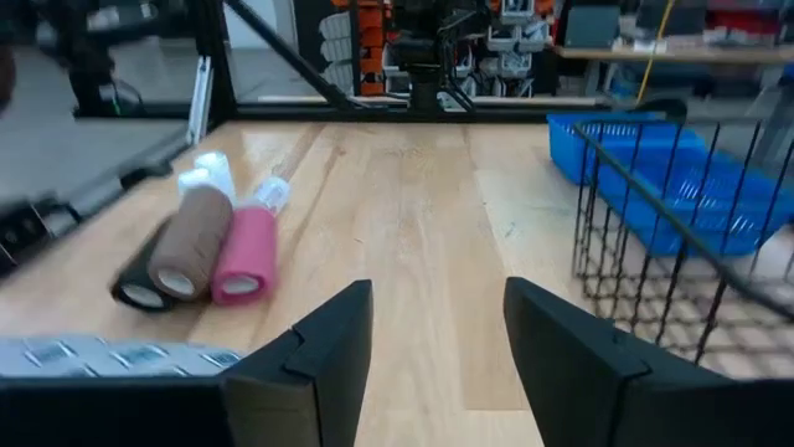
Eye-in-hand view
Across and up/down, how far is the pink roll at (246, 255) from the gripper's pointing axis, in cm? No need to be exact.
Left by 13 cm, down by 8 cm.

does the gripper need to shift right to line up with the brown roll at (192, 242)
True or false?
False.

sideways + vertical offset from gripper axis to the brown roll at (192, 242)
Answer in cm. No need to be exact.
Left by 16 cm, down by 6 cm.

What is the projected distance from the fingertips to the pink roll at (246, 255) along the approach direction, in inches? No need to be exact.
7 in.

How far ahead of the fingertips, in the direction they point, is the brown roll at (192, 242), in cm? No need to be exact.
17 cm.

